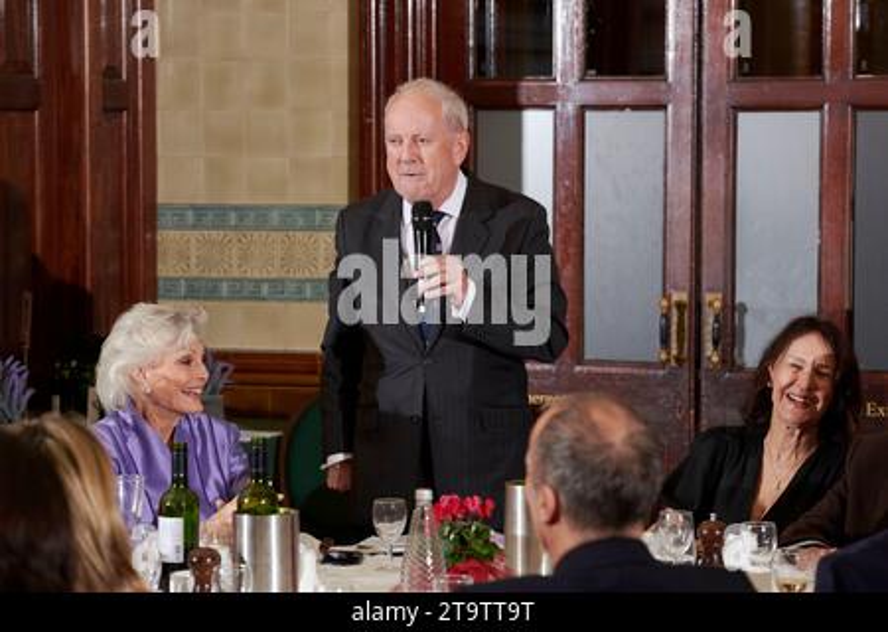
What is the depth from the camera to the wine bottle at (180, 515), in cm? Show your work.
Edge pixels: (178, 441), (178, 570)
Actual span parallel to the image plane ≈ 26.1 cm
Span in pixels = 570 - 441 = 129 px
Focal length ≈ 3010 px
Distance = focal length × actual span / span in pixels = 3010 × 26.1 / 129 = 609.0 cm
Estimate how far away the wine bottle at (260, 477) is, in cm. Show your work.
Edge pixels: (258, 437), (258, 514)
Actual span parallel to the image plane ≈ 15.8 cm
Span in pixels = 514 - 437 = 77 px
Distance = focal length × actual span / span in pixels = 3010 × 15.8 / 77 = 617.6 cm
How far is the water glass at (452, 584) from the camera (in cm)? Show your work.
Edge pixels: (432, 582), (473, 582)
Actual span parallel to the image plane ≈ 7.8 cm
Span in pixels = 473 - 432 = 41 px
Distance = focal length × actual span / span in pixels = 3010 × 7.8 / 41 = 572.6 cm
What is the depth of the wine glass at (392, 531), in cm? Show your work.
Edge pixels: (389, 497), (389, 564)
Actual span parallel to the image plane ≈ 13.8 cm
Span in pixels = 564 - 497 = 67 px
Distance = focal length × actual span / span in pixels = 3010 × 13.8 / 67 = 620.0 cm
